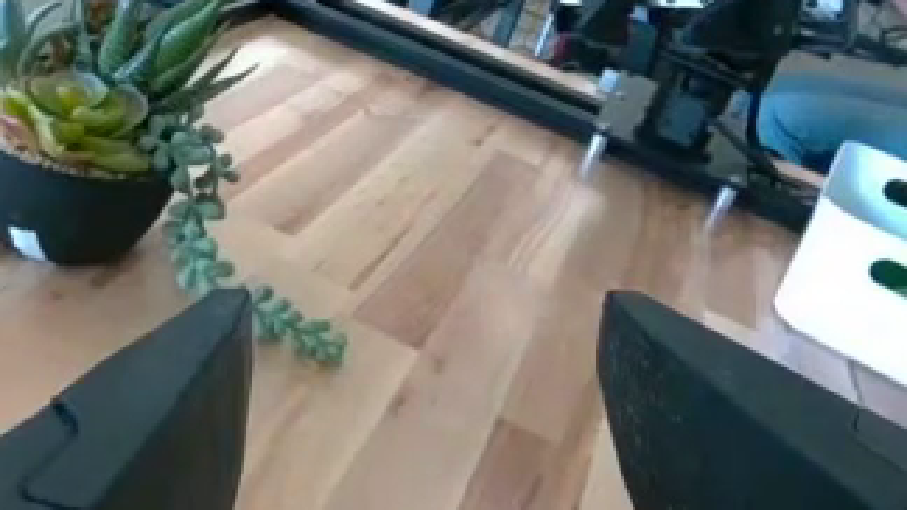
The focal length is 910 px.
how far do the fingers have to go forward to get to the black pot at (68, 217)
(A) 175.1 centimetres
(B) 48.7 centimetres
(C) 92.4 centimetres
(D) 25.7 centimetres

D

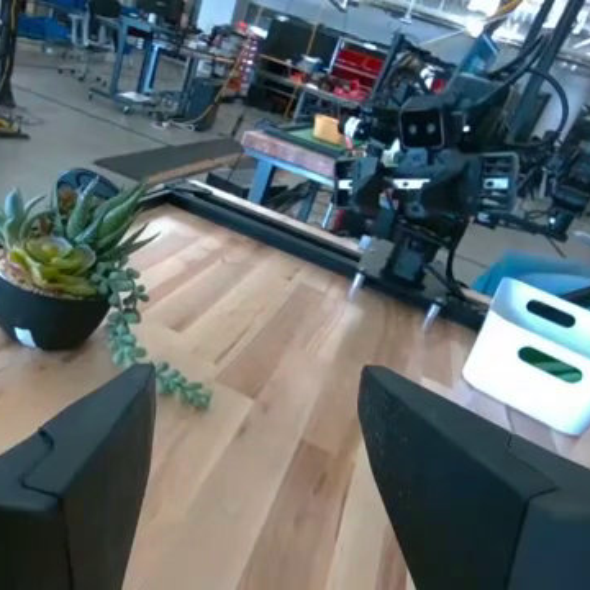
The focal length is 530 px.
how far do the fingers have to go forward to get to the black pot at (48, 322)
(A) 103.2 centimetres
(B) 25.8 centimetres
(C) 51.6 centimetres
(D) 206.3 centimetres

B

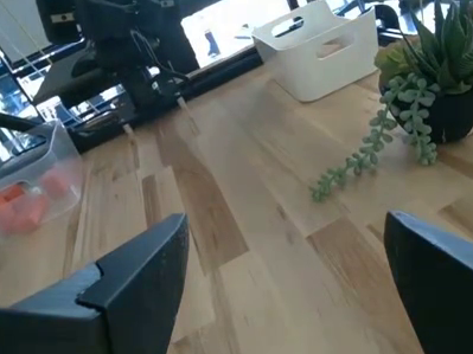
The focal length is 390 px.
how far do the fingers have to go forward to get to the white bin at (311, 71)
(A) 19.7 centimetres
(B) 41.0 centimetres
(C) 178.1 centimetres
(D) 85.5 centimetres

B

